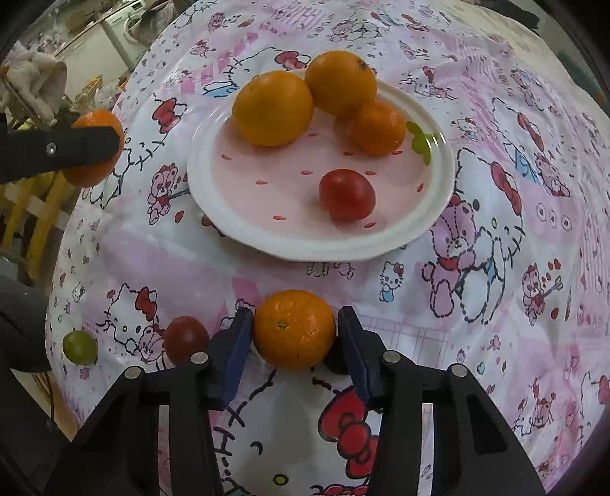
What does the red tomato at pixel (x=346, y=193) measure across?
3.3 cm
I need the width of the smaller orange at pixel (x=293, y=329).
4.0 cm
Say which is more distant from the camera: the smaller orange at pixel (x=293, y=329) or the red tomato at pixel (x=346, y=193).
the red tomato
